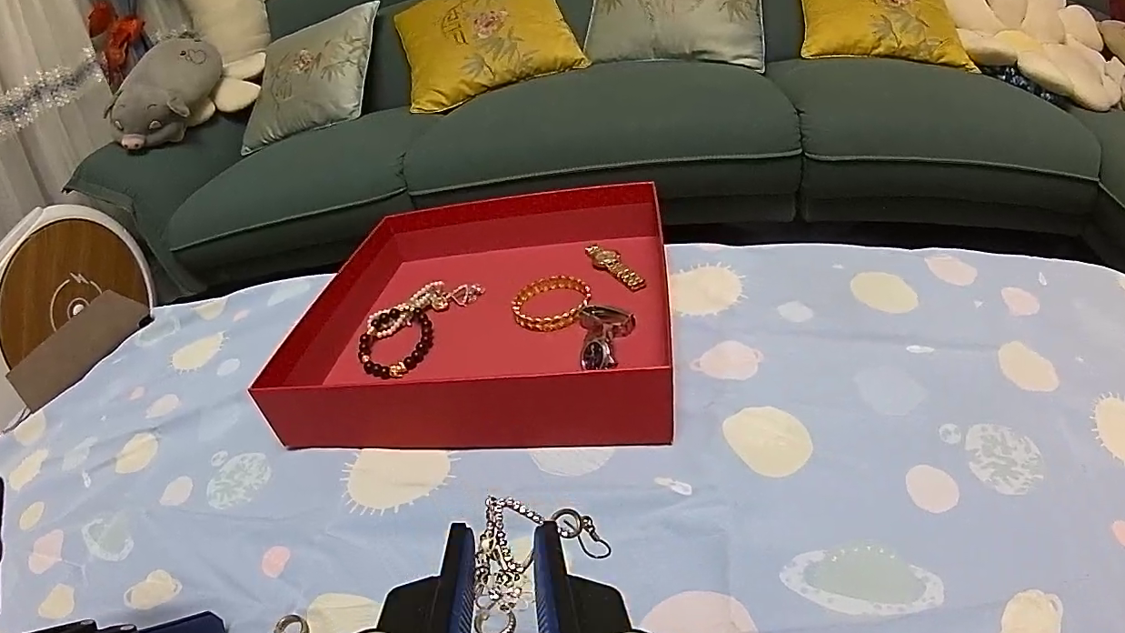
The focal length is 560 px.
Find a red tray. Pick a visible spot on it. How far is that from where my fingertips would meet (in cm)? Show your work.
Where the fingertips would meet: at (506, 547), depth ≈ 12.9 cm
Red tray: at (493, 383), depth ≈ 26.8 cm
Forward = object depth − fingertip depth = 26.8 − 12.9 = 13.9 cm
Right of the fingertips ≈ -0.5 cm
Down from the fingertips ≈ -4.1 cm
Distance = √(forward² + right² + down²) = √(13.9² + (-0.5)² + (-4.1)²) = 14.5 cm
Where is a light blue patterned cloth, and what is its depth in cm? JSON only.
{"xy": [938, 482], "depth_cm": 20.6}
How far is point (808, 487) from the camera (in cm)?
23.0
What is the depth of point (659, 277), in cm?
39.1
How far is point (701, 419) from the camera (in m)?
0.28
